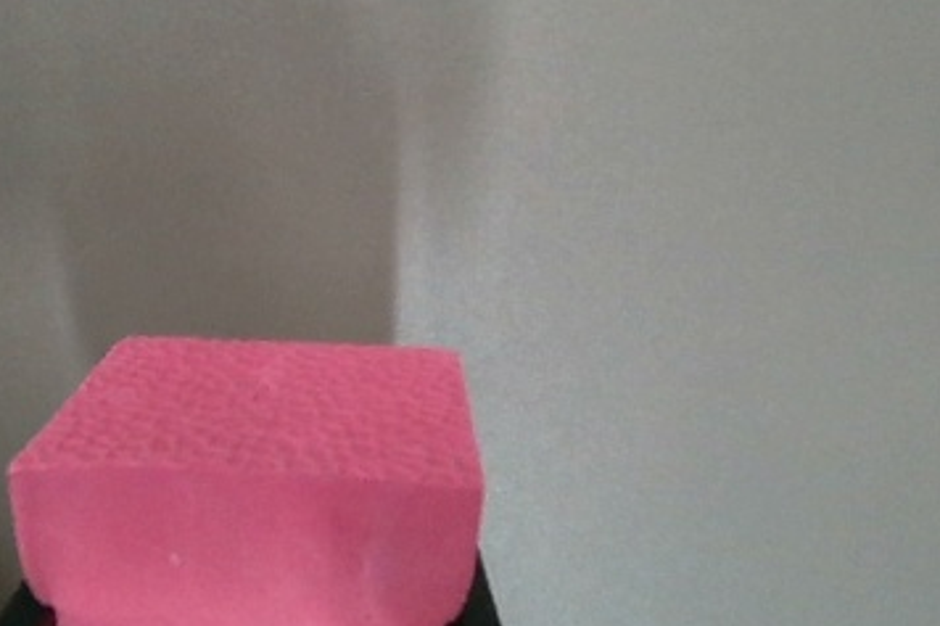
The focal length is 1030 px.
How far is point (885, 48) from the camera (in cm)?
21.9
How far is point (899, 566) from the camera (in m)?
0.248
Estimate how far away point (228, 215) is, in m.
0.225
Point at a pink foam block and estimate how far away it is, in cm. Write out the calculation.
Position in the image: (249, 519)
Edge pixels: (48, 600), (460, 600)
Span in the image = 460 − 48 = 412 px
True span ≈ 5.3 cm
Distance from the camera = focal length × true span / span in the image = 1030 × 5.3 / 412 = 13.2 cm
